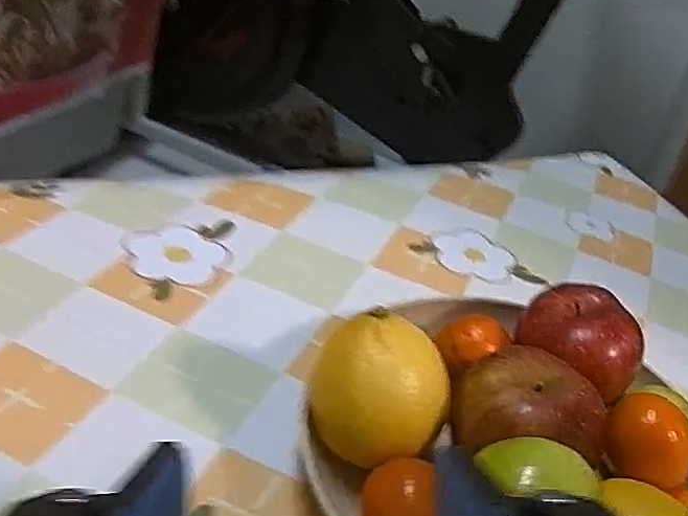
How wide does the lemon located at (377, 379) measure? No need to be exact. Around 0.05 metres
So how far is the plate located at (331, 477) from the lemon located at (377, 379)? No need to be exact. Around 0.04 metres
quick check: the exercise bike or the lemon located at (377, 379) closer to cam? The lemon
